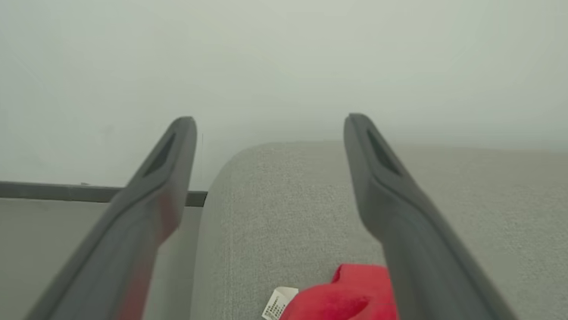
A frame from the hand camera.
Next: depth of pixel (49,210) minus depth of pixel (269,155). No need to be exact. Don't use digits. Thirty centimetres
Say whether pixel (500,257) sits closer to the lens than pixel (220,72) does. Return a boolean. True
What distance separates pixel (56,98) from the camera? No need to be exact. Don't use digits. Seventy-one centimetres
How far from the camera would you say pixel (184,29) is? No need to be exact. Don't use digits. Sixty-five centimetres
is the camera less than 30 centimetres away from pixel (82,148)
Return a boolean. False
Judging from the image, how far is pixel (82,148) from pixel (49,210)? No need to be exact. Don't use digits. Nineteen centimetres
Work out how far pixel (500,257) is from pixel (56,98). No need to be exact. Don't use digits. Seventy-eight centimetres
